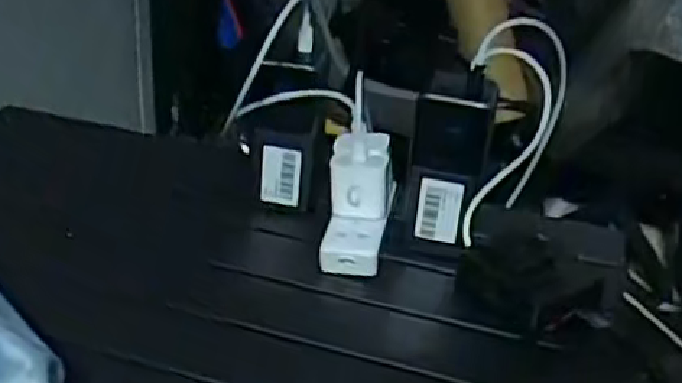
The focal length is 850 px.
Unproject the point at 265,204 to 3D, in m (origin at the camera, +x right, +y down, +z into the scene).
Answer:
(-0.060, 0.010, 0.671)

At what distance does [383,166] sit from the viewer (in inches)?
24.52

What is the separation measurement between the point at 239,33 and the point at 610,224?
67.1 centimetres

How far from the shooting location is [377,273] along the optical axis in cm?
62.1

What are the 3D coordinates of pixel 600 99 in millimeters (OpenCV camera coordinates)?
(353, -126, 1190)

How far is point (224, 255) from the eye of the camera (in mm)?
651

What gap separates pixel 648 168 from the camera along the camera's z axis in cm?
135.1

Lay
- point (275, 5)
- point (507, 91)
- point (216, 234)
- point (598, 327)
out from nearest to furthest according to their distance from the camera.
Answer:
point (598, 327), point (216, 234), point (507, 91), point (275, 5)

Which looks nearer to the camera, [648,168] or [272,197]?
[272,197]

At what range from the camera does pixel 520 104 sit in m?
1.17

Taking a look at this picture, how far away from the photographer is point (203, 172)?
0.67 metres

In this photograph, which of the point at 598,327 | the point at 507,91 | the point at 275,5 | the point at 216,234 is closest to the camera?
the point at 598,327

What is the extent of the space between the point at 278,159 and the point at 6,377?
0.29 meters

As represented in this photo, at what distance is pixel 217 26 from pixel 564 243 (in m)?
0.65

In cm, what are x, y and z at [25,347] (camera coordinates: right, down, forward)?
(-17.2, 8.5, 45.1)

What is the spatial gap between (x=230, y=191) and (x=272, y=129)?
6.4 cm

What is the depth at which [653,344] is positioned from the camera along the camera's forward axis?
1169 mm

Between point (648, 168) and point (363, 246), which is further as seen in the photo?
point (648, 168)

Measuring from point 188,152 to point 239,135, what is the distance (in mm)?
47

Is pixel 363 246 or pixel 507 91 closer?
pixel 363 246

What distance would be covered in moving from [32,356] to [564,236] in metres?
1.07

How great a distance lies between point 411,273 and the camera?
638 millimetres

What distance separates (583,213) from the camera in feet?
4.51
